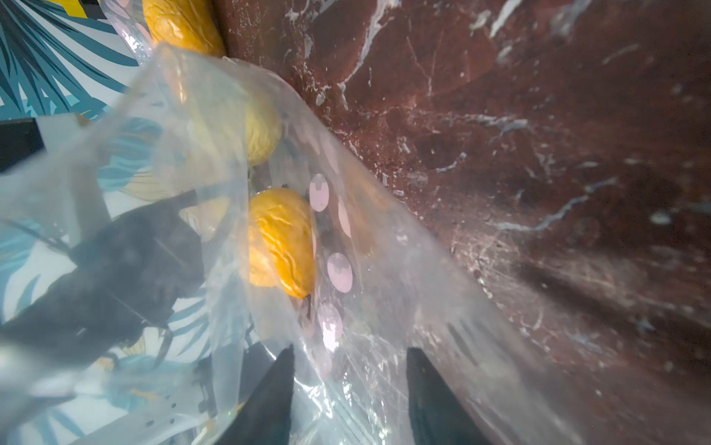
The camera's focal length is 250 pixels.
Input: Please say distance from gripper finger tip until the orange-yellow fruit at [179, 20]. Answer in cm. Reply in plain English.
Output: From the end effector fingertips to the orange-yellow fruit at [179, 20] it is 34.6 centimetres.
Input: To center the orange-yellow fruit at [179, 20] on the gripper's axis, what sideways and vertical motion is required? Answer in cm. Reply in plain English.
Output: To line the gripper up with the orange-yellow fruit at [179, 20] in its own frame, it should move 18.2 centimetres to the left and 14.5 centimetres up.
